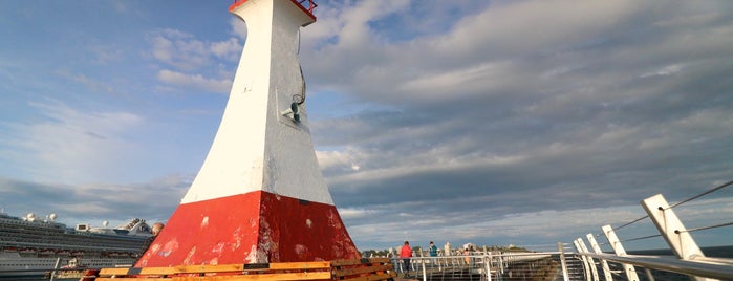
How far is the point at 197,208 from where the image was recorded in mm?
9211

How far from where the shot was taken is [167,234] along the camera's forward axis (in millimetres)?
9328

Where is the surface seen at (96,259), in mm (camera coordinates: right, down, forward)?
(-35134, 15516, 48156)

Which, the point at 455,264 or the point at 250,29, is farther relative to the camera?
the point at 455,264

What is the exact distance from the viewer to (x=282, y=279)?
6.06 m

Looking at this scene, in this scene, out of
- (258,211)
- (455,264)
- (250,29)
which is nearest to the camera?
(258,211)

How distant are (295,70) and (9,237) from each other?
49.6 m

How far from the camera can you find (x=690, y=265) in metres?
1.52

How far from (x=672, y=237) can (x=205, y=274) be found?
652 centimetres

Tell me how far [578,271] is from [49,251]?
5518 centimetres

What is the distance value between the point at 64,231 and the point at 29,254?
4.19 m

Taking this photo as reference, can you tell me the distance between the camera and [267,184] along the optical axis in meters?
8.56

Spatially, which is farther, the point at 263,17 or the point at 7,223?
the point at 7,223

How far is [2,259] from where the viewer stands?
127 feet

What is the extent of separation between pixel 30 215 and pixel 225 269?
179 ft

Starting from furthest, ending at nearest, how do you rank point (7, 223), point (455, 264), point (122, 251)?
point (122, 251), point (7, 223), point (455, 264)

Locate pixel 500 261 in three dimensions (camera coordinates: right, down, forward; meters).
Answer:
(4.18, 3.78, 11.52)

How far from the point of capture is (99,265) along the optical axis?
4912 centimetres

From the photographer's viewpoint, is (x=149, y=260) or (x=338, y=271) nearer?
(x=338, y=271)

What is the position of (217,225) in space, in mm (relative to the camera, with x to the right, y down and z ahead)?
(-3354, 1925, 8320)

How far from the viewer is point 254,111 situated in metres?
9.70

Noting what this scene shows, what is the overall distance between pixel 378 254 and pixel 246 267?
86.2 ft

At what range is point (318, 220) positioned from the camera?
9445mm
